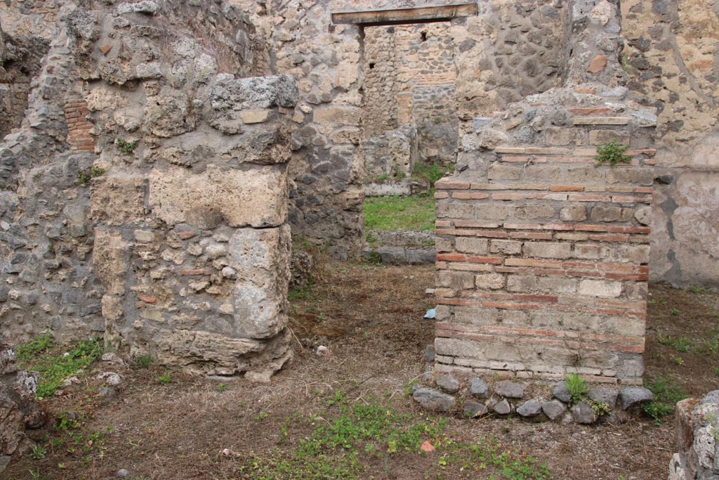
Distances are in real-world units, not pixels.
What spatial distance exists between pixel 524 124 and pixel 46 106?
517cm

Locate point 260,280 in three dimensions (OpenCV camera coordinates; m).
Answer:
(-0.71, 0.29, 4.18)

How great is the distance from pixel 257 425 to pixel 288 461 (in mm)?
487

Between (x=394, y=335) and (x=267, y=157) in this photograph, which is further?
(x=394, y=335)

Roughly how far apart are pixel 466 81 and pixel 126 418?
4.95 meters

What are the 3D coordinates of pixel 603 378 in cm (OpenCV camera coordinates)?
(159, 90, 379)

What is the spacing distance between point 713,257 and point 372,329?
434 cm

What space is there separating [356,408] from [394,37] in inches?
683

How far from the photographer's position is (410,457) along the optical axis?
3318 millimetres

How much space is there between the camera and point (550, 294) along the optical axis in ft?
12.5

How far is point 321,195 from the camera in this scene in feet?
26.1

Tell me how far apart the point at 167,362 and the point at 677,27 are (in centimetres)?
650

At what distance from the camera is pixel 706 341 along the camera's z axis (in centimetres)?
522

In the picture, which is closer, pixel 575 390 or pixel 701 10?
pixel 575 390

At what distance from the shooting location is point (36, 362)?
15.0 ft

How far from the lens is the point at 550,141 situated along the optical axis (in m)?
3.78

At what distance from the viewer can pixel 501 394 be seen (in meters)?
3.79

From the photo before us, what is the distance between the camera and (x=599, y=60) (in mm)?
4688

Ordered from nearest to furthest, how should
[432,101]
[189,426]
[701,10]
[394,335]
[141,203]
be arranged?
[189,426] < [141,203] < [394,335] < [701,10] < [432,101]

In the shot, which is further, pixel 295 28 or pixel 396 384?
pixel 295 28

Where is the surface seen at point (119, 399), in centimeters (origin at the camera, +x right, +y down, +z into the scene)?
(-165, 109, 400)

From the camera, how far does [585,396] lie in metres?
3.72

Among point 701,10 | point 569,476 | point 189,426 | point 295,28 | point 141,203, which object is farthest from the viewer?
point 295,28
